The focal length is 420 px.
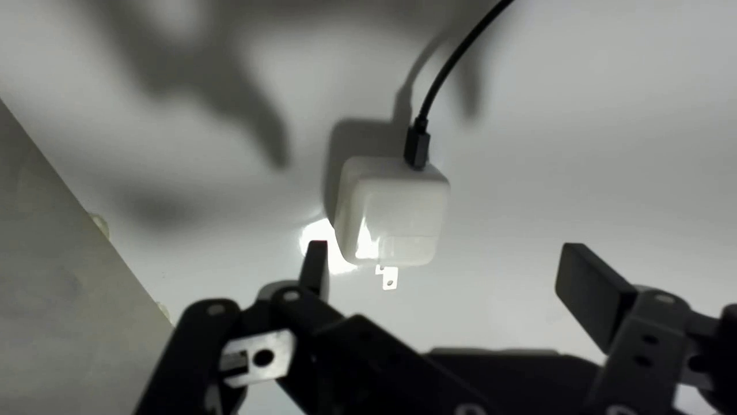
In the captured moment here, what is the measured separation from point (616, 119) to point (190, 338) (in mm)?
216

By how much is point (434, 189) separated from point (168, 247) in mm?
123

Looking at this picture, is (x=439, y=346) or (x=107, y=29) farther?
(x=439, y=346)

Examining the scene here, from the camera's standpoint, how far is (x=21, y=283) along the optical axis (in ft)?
0.629

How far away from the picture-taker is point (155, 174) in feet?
0.581

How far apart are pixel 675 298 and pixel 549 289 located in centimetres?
14.6

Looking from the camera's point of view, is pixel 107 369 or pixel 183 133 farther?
pixel 107 369

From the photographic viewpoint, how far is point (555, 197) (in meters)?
0.227

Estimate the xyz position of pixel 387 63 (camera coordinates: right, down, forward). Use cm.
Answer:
(0.7, -6.1, 17.6)

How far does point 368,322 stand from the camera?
97 millimetres

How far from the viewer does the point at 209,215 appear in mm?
190

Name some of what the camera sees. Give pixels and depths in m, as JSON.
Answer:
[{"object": "white power adapter", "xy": [397, 219], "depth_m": 0.173}, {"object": "metal prong", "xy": [390, 278], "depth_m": 0.227}]

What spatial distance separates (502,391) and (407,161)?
0.114 meters

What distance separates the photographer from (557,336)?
0.918 ft

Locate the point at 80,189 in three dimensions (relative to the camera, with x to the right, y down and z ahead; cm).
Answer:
(-11.8, -0.8, 17.4)

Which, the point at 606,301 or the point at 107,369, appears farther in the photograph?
the point at 107,369

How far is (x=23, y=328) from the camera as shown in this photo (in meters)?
0.202

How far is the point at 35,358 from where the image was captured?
212mm
